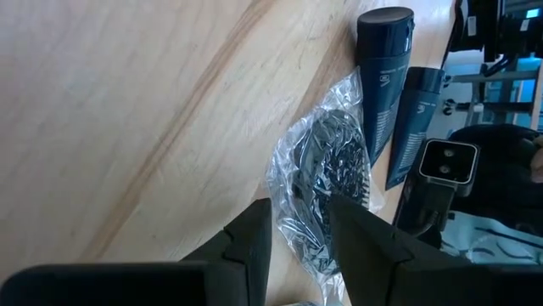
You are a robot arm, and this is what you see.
**Question:** Is the small dark blue plastic tube at pixel x=422, y=85 within a radius of 0.3 meters around the gripper fingertips?
1. Yes
2. No
**Answer:** 1

